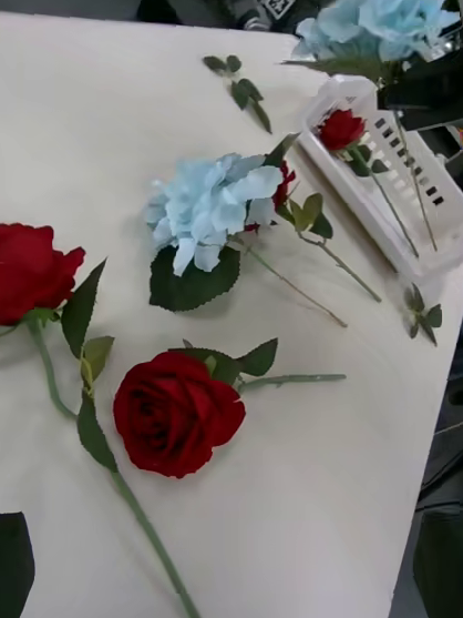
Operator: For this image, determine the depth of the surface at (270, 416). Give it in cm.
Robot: 43.7
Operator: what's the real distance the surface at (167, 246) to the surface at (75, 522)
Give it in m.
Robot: 0.258
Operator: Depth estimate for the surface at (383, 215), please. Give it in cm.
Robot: 84.0
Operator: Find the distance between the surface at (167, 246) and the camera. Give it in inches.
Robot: 17.3
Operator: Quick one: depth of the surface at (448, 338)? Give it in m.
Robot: 0.791
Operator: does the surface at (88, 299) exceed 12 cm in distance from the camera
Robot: Yes
